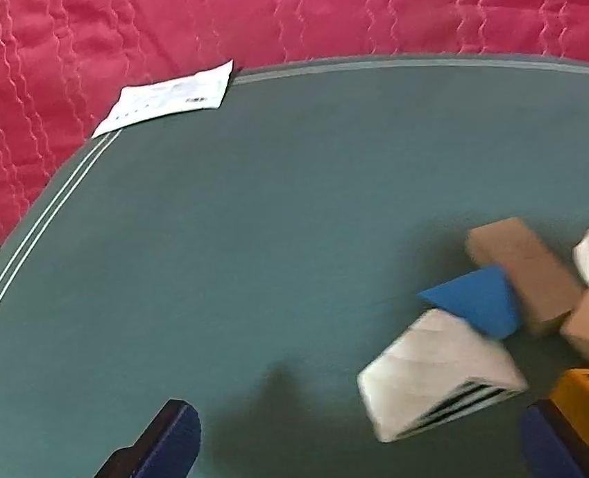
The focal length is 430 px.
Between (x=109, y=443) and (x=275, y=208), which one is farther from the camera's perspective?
(x=275, y=208)

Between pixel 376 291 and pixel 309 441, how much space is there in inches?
2.94

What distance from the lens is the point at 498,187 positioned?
23.0 cm

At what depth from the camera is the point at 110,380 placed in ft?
0.580

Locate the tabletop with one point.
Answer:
(223,246)

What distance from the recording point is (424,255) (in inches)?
7.78

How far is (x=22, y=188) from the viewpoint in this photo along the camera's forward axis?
2.006 ft

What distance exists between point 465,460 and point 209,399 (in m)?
0.100

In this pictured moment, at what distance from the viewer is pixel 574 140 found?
25.9cm

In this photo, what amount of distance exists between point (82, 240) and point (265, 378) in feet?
0.595

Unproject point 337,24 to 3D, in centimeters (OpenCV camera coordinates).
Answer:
(3.9, -23.9, 43.1)

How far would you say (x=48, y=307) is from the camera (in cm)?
22.5

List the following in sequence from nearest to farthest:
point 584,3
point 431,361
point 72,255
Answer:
point 431,361 → point 72,255 → point 584,3

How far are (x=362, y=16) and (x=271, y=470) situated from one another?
1.451 feet

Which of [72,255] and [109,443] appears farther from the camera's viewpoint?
[72,255]

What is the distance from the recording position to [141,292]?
0.713 feet

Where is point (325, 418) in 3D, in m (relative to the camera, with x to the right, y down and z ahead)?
(0.010, 0.065, 0.145)

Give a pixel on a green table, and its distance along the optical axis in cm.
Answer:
(250, 227), 24.1 cm

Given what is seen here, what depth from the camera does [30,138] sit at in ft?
1.823
